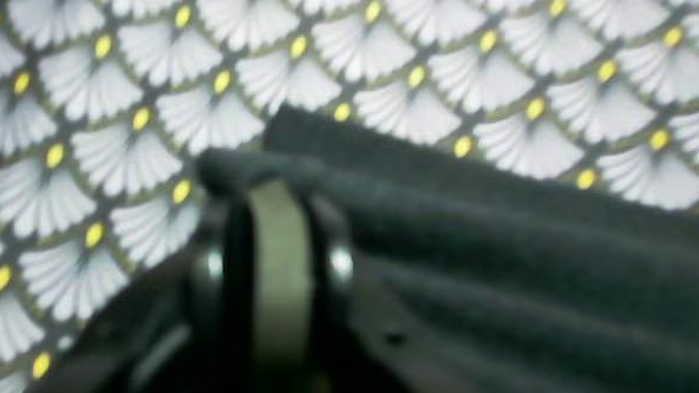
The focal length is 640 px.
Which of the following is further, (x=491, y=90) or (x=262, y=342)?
(x=491, y=90)

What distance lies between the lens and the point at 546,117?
0.709 feet

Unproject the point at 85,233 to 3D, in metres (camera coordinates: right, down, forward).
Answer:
(-0.076, 0.010, 0.176)

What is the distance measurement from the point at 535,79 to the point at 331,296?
147 mm

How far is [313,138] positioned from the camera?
0.625 feet

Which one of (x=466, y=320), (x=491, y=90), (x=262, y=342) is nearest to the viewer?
(x=262, y=342)

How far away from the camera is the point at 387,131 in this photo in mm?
204

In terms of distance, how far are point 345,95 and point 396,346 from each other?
5.19 inches

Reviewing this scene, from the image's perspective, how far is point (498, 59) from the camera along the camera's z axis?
222 mm

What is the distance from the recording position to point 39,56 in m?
0.195

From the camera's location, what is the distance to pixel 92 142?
18.8 cm

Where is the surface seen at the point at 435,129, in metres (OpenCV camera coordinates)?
(0.025, -0.020, 0.208)

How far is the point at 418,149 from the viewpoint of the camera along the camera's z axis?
0.189 m

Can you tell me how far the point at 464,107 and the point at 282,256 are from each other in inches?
5.02

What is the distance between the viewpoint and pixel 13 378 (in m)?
0.157

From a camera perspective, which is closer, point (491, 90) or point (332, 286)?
point (332, 286)

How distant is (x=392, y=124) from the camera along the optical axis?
206mm

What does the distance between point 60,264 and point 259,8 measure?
0.105m

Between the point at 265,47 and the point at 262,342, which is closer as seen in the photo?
the point at 262,342

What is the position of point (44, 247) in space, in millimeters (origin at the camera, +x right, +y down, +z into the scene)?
(-87, 14, 172)

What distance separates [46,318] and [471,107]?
14.3cm

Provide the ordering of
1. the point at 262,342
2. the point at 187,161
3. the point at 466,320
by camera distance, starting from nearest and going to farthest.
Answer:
the point at 262,342
the point at 466,320
the point at 187,161

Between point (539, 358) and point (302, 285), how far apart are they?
80 millimetres
